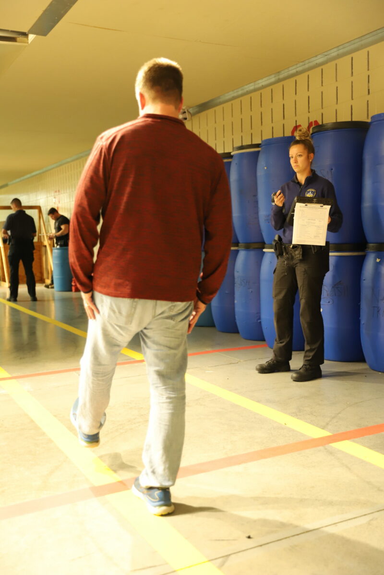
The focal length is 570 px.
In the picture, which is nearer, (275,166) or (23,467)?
(23,467)

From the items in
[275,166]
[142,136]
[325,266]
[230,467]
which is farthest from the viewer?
[275,166]

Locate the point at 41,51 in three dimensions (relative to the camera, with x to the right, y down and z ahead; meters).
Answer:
(-1.45, -2.28, 5.47)

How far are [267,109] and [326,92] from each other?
1036mm

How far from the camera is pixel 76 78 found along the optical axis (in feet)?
21.1

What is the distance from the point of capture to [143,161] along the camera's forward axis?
183cm

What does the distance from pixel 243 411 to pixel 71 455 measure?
1.08m

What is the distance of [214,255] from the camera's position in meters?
2.05

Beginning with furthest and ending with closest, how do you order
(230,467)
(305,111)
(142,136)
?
(305,111) > (230,467) > (142,136)

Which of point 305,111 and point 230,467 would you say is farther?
point 305,111

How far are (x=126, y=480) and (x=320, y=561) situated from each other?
2.99 ft

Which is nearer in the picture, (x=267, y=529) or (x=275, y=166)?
(x=267, y=529)

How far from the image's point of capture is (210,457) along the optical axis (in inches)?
104

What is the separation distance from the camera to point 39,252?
46.4 ft

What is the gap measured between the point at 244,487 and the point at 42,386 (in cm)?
206

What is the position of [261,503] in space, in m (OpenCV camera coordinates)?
(0.27, 0.83, 2.18)

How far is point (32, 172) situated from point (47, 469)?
46.1ft

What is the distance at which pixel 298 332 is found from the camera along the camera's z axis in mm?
4977

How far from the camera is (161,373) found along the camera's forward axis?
2000 millimetres

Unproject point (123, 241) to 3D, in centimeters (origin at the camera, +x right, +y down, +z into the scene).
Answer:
(-23, -15, 187)

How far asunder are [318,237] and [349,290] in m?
0.81

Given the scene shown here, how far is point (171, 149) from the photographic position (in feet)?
6.11

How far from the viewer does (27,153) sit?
39.4 ft
